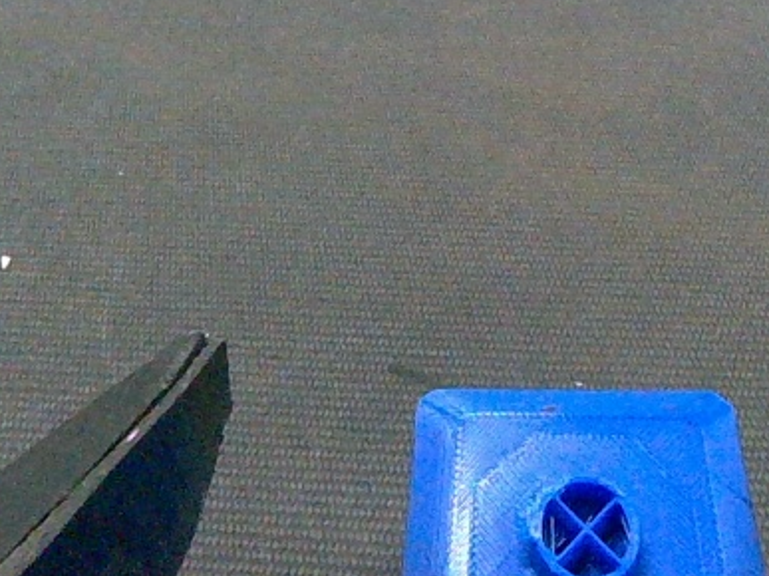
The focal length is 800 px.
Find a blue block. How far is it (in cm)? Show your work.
Location: (569, 507)
Edges: (410, 508), (750, 508)
Size in the image = 750 − 410 = 340 px
Actual size ≈ 4.4 cm
Depth = focal length × actual size ÷ size in the image = 800 × 4.4 ÷ 340 = 10.4 cm
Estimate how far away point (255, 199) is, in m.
0.23
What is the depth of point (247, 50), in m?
0.28
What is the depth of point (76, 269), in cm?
21.7
